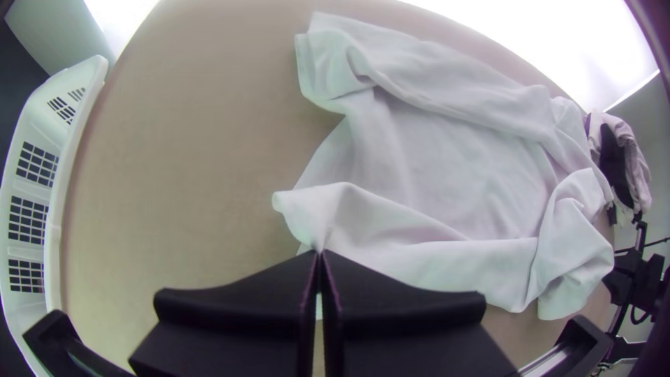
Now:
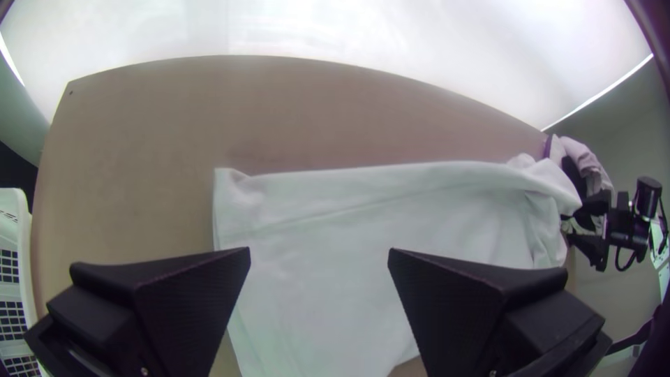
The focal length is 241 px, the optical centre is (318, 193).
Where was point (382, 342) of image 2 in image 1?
[447, 206]
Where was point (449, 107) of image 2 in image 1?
[495, 50]
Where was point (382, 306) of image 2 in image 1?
[446, 166]
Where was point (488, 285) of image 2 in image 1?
on the gripper
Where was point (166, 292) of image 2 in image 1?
on the gripper
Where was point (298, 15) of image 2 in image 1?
out of view
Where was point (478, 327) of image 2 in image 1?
on the gripper
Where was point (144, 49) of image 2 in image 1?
out of view
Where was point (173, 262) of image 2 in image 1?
on the gripper
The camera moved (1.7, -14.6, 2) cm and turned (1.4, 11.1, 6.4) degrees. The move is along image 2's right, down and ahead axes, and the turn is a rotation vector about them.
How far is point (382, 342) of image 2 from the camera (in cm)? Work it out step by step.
Same point in image 1: (447, 206)
Lens distortion: too large to triangulate
Depth ~ 20.5 cm
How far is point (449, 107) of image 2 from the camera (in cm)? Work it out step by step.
Same point in image 1: (495, 50)
Lens distortion: too large to triangulate
Depth ~ 33.3 cm
